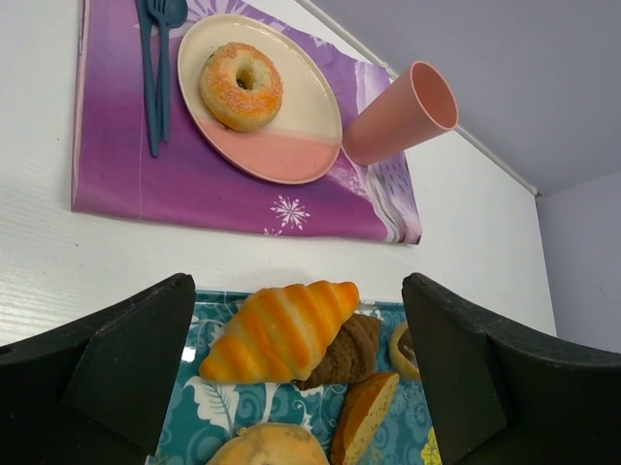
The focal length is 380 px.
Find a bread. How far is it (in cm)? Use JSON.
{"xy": [370, 397], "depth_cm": 35.6}
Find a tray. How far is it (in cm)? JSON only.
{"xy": [206, 416], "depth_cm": 29.7}
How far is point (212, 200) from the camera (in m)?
0.351
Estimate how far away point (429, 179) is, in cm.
60.9
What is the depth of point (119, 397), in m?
0.092
